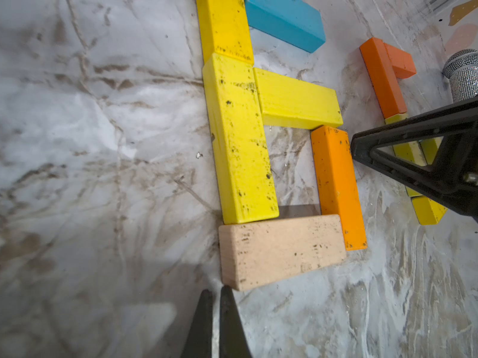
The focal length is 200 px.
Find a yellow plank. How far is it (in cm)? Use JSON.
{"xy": [225, 32], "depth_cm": 11.9}
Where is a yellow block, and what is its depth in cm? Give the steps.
Pixel: (249, 203)
Edges: (225, 56), (252, 221)
Size in pixels = sqrt((252 - 225)**2 + (221 - 56)**2) = 167 px
Real size ~ 8.8 cm
Distance from the camera = focal length * real size / size in pixels = 200 * 8.8 / 167 = 10.5 cm
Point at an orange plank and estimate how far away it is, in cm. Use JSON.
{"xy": [330, 144], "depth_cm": 15.0}
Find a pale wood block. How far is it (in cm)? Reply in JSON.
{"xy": [271, 250], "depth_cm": 10.5}
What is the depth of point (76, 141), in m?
0.085
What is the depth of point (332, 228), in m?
0.132
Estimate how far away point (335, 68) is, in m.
0.207
